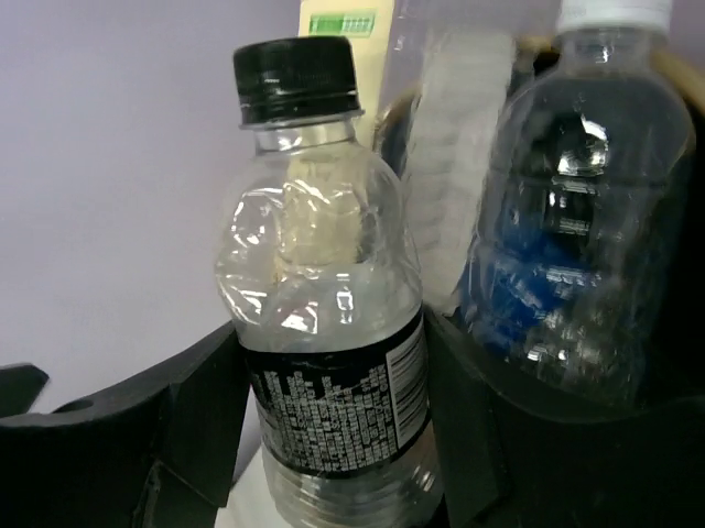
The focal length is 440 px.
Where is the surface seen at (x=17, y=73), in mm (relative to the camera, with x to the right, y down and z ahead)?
(-287, -165, 366)

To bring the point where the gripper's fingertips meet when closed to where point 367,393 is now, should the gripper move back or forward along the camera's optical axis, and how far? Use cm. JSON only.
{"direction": "back", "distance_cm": 3.3}

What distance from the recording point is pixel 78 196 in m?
0.424

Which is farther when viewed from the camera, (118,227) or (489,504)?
(118,227)

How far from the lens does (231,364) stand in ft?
0.399

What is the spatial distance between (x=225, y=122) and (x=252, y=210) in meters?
0.386

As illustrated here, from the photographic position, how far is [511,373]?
0.091m

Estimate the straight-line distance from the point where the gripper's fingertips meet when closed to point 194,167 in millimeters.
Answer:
378

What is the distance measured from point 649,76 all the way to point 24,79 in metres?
0.455

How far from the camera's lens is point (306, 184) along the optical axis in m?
0.112

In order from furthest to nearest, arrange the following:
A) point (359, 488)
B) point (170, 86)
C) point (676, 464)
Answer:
point (170, 86)
point (359, 488)
point (676, 464)

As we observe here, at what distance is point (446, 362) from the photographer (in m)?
0.114

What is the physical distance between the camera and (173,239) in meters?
0.486

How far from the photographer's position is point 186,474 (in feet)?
0.296

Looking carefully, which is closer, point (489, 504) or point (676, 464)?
point (676, 464)

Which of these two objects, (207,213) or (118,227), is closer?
(118,227)

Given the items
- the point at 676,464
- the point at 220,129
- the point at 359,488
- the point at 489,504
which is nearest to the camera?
the point at 676,464

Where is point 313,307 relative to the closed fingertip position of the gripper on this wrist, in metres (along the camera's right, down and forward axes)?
(-0.005, -0.009, -0.037)

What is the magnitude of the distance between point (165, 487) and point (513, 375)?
0.071 metres

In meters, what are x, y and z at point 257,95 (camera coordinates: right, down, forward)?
(-0.024, -0.043, 0.107)

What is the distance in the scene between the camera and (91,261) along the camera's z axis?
45.4 cm

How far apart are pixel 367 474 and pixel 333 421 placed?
0.022 meters

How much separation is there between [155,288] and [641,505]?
20.62 inches

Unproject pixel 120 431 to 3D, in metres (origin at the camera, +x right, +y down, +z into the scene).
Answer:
(-0.036, 0.025, 0.066)

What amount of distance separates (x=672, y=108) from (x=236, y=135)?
420 mm

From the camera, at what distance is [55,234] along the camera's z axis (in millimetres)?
428

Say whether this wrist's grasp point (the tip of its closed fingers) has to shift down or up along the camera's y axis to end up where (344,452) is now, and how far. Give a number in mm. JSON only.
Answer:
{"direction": "down", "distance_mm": 33}
